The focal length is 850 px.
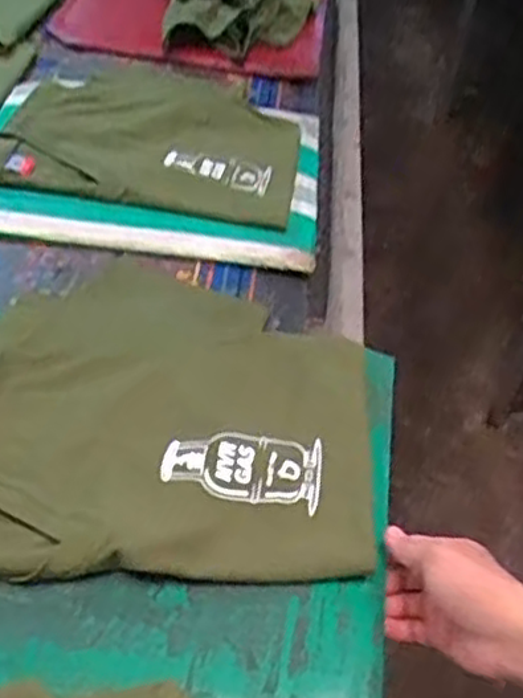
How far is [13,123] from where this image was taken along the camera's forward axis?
1.078 m

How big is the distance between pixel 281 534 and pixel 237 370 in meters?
0.173

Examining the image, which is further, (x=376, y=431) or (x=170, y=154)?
(x=170, y=154)

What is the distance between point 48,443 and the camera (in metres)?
0.676

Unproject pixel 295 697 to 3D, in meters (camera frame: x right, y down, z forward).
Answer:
(0.022, 0.224, 0.527)

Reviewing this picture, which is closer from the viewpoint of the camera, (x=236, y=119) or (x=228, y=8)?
(x=236, y=119)

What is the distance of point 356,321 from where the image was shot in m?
0.913

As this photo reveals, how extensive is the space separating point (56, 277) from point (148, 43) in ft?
1.922

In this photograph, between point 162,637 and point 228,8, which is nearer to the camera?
point 162,637

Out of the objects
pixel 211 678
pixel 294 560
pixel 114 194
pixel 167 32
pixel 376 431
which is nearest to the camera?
pixel 211 678

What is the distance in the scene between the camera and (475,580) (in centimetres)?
53.8

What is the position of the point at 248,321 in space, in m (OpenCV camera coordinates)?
(-0.013, -0.026, 0.835)

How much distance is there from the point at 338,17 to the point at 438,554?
1227 millimetres

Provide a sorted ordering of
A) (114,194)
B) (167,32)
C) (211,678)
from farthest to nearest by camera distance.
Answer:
(167,32)
(114,194)
(211,678)

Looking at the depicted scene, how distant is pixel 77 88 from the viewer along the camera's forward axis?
1192 millimetres

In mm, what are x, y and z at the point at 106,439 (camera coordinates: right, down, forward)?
(-125, 73, 688)

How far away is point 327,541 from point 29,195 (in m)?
0.574

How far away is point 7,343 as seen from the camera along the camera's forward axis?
2.518 ft

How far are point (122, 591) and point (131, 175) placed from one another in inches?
22.00

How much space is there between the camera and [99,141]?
108.4 centimetres

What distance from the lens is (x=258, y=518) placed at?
627 mm

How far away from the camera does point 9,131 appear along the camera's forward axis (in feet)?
3.491

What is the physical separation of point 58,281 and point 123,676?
0.466 metres
